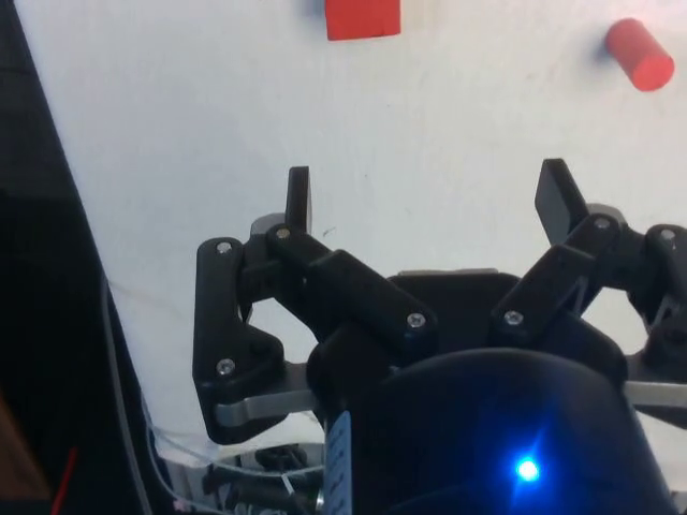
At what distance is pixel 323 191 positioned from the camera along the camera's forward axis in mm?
589

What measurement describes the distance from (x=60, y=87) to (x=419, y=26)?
0.29 meters

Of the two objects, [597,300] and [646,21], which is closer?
[646,21]

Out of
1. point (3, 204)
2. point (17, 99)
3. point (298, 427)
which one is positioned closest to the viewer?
point (298, 427)

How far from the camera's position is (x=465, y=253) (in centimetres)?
63.7

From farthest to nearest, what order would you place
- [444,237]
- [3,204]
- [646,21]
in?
[3,204], [444,237], [646,21]

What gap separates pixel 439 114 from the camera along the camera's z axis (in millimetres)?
535

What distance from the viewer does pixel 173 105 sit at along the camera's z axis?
533 millimetres

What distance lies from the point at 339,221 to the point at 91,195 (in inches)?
8.90

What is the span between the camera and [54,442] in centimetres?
171.7

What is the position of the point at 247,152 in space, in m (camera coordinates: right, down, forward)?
(-0.085, -0.100, 0.563)

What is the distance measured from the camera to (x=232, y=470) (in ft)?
2.95

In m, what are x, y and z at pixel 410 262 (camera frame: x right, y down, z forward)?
(0.064, -0.007, 0.645)

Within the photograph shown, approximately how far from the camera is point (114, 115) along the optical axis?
0.54 meters

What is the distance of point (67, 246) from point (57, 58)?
124.1 centimetres

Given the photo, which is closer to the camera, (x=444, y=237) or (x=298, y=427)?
(x=444, y=237)

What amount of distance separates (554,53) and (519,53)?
27mm

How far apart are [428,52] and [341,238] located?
19.8 cm

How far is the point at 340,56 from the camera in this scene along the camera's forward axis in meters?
0.50

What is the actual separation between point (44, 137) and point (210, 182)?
3.438 ft

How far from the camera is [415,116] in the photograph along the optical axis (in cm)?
53.7

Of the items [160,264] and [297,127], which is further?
[160,264]

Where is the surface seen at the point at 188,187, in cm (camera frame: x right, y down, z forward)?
(-14.1, -7.4, 58.9)
